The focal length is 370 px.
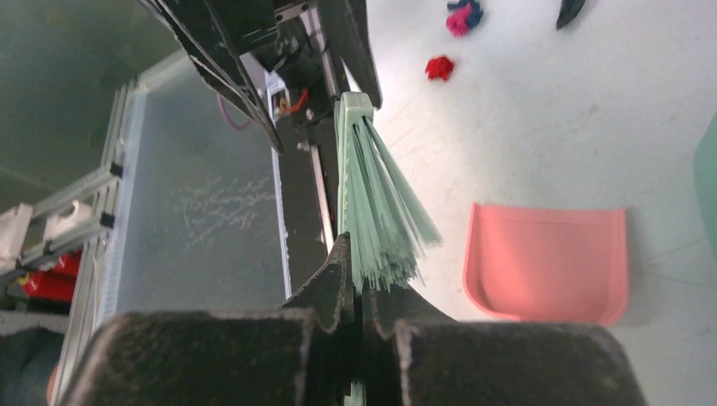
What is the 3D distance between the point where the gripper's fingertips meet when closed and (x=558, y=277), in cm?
28.7

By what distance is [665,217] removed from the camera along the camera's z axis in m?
0.34

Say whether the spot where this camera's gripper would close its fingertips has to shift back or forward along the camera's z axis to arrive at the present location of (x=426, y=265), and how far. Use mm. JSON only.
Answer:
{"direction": "forward", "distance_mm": 268}

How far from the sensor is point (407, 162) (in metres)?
0.48

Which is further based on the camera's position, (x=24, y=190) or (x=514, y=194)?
(x=24, y=190)

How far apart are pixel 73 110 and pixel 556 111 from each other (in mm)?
1629

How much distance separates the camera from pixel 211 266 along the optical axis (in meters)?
0.55

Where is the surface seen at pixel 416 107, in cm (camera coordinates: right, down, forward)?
(7.7, -13.4, 51.3)

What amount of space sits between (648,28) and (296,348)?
1.825ft

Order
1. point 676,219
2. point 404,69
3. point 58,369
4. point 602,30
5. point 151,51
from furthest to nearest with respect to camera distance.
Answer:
point 151,51 → point 58,369 → point 404,69 → point 602,30 → point 676,219

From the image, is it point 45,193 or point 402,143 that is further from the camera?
point 45,193

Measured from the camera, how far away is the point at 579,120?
409 millimetres

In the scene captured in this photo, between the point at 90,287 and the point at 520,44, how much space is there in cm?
81.0

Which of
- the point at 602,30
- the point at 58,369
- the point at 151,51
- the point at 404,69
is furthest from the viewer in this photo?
the point at 151,51

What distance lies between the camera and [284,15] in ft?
0.81

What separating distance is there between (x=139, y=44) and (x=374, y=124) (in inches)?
50.02

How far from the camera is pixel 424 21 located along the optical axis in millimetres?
576

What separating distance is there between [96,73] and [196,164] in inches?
41.08

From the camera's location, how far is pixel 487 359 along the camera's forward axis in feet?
0.10

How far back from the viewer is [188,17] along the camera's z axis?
0.597 feet

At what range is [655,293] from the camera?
12.56 inches

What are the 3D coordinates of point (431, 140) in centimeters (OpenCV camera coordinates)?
(9.2, -8.2, 48.1)

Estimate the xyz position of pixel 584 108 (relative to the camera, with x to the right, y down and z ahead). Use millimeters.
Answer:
(254, -108, 412)

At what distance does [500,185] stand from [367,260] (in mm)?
356

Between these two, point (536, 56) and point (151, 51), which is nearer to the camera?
point (536, 56)

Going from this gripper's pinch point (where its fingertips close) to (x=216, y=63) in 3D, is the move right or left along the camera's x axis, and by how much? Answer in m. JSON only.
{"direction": "left", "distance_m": 0.077}

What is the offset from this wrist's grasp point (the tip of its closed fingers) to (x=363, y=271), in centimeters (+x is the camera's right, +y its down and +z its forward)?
(0.2, 0.2, -4.7)
